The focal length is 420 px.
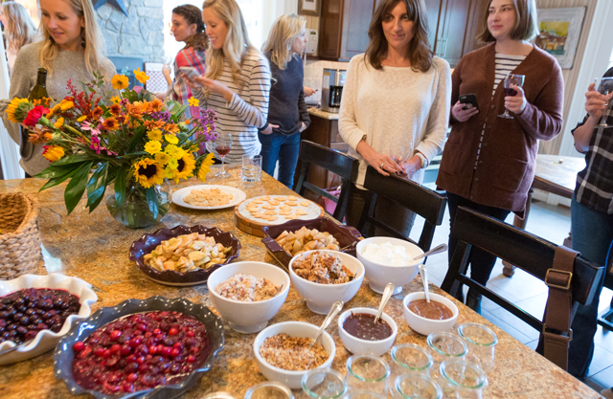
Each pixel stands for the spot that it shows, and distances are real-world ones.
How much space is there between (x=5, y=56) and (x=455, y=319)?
3587 mm

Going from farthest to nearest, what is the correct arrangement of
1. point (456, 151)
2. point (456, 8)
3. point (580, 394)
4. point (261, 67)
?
point (456, 8) → point (261, 67) → point (456, 151) → point (580, 394)

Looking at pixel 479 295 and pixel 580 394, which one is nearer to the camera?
pixel 580 394

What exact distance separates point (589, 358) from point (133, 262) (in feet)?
6.12

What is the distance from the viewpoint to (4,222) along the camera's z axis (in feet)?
3.96

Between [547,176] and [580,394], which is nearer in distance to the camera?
[580,394]

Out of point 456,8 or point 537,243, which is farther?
point 456,8

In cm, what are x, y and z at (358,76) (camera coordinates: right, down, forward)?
(25, -57, 193)

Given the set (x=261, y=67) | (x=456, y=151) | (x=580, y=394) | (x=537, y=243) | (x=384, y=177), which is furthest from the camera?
(x=261, y=67)

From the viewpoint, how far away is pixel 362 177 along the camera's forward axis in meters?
1.83

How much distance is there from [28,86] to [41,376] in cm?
170

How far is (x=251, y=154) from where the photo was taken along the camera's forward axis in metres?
2.49

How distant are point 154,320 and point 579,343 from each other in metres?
1.73

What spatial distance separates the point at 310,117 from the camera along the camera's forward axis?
164 inches

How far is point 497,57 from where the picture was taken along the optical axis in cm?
184

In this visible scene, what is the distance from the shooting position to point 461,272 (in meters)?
1.18

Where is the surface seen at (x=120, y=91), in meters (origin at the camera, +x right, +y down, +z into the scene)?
(-0.57, -0.33, 1.33)

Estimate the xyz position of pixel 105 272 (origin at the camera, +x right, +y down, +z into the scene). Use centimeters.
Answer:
(-52, 19, 111)

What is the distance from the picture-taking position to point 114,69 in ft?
6.85

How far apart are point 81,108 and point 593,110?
1.79 meters

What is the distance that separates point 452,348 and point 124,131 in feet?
3.34

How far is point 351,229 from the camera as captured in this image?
4.07ft

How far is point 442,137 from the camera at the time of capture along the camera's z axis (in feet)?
6.11
